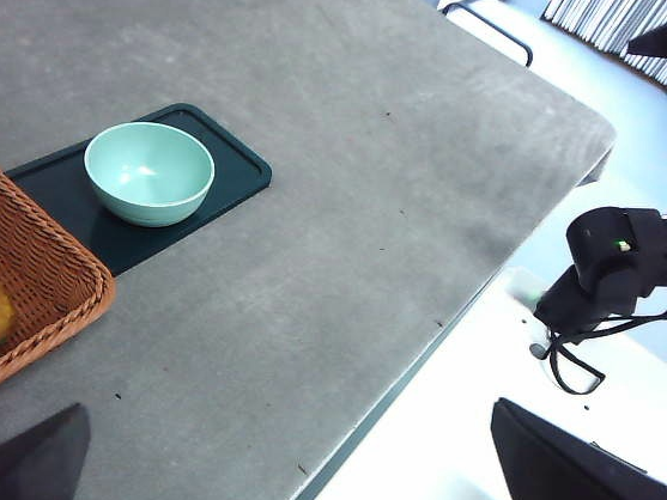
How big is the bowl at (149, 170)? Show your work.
Real size ≈ 12.0 cm
Opposite edges: (89, 174), (213, 174)
Size in the image = 213 − 89 = 124 px
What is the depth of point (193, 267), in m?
0.535
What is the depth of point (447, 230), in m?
0.656
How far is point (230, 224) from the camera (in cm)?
58.3
